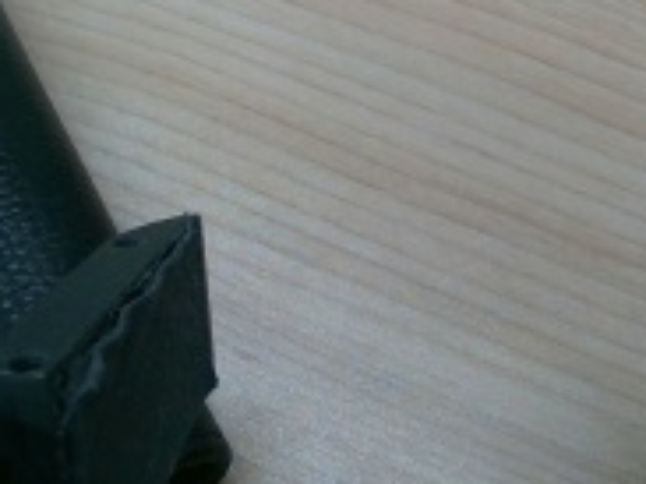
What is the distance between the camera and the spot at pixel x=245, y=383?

125 mm

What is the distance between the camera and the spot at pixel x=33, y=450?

67 mm

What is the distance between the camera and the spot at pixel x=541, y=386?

122 mm

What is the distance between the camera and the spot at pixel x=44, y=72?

160 mm

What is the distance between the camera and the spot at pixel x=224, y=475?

116 mm

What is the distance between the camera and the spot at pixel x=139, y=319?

79 mm

